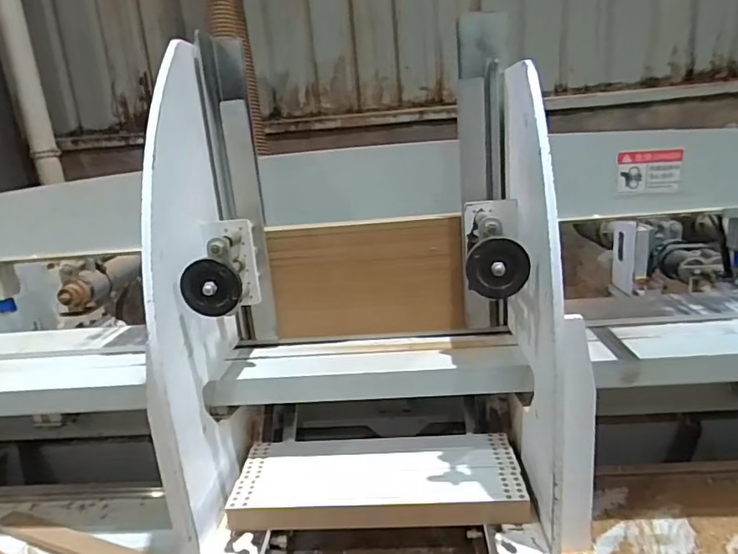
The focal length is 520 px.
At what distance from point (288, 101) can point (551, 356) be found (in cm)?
223.7

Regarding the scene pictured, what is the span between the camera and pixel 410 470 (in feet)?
2.56

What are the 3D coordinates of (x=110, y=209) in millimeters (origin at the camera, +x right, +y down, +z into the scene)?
(-509, -133, 1022)

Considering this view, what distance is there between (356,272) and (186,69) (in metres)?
0.40

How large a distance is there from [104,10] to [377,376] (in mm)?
2418

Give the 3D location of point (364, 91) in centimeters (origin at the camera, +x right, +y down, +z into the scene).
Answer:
(-2.2, -89.0, 249.0)

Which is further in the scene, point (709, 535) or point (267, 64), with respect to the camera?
point (267, 64)

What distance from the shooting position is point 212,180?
2.693 ft

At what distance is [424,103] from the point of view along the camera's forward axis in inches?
96.15

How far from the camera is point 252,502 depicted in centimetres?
74.6

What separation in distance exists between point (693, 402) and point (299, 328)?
0.88 metres

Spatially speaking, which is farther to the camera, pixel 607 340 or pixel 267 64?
pixel 267 64

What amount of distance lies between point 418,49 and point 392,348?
1.94 m

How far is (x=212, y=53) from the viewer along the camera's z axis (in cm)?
81.9

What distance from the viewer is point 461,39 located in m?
0.81

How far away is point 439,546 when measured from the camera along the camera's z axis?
83.6cm

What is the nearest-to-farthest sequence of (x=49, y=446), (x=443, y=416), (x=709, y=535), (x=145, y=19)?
(x=709, y=535) < (x=443, y=416) < (x=49, y=446) < (x=145, y=19)

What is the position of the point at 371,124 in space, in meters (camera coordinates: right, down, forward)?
(0.014, -0.713, 2.434)

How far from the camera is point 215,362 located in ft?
2.60

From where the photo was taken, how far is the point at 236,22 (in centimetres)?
204.1

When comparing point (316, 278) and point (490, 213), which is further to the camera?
point (316, 278)

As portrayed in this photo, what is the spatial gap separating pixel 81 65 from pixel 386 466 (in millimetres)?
2487

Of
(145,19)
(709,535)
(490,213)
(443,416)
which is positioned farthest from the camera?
(145,19)
